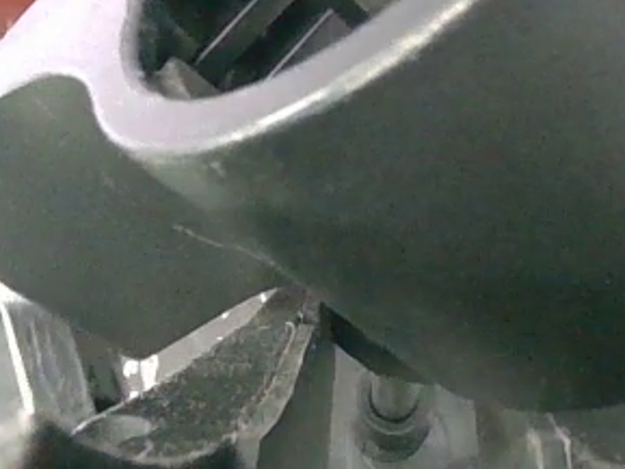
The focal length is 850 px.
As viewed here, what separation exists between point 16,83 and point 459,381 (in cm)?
5.3

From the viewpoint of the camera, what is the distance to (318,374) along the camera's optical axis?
104mm

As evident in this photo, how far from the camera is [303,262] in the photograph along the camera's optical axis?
0.211ft

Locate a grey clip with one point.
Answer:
(481, 63)

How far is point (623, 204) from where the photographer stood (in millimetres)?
61

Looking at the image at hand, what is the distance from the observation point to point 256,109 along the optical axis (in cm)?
5.3

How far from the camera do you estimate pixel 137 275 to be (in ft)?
0.367

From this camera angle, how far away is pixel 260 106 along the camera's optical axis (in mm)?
53

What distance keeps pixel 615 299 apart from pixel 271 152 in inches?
1.28

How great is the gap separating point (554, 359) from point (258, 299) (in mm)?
57

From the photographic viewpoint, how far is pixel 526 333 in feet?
0.234

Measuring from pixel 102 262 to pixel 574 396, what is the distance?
60 millimetres

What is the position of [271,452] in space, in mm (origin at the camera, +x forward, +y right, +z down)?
(72, -3, 18)

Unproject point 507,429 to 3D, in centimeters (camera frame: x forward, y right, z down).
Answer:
(8.5, 1.9, 1.9)

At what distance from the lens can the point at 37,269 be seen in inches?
4.29
